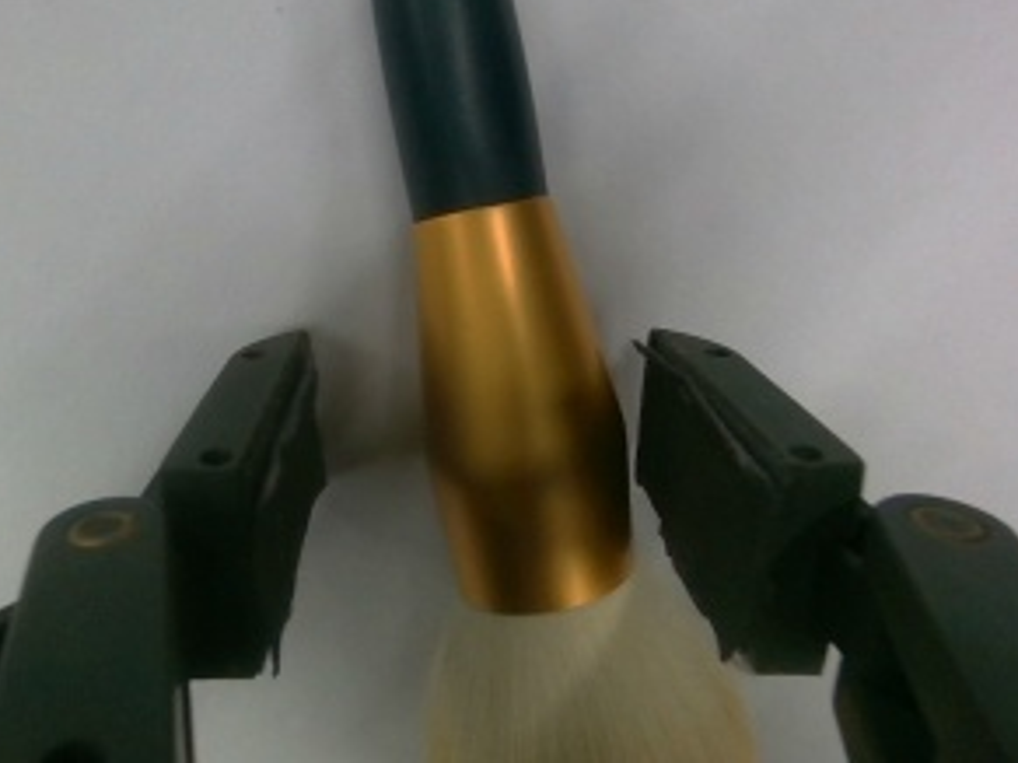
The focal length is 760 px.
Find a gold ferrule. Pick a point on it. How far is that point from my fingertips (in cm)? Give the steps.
Where the fingertips would meet: at (471, 393), depth ≈ 11.4 cm
Gold ferrule: at (526, 439), depth ≈ 8.5 cm
Forward = object depth - fingertip depth = 8.5 - 11.4 = -2.9 cm
Right of the fingertips ≈ 0.4 cm
Down from the fingertips ≈ 0.3 cm
Distance = √(forward² + right² + down²) = √((-2.9)² + 0.4² + 0.3²) = 2.9 cm
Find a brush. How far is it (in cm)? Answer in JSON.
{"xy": [578, 673], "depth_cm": 7.4}
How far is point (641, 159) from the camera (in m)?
0.11
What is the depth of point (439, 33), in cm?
8.5
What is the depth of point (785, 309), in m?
0.11
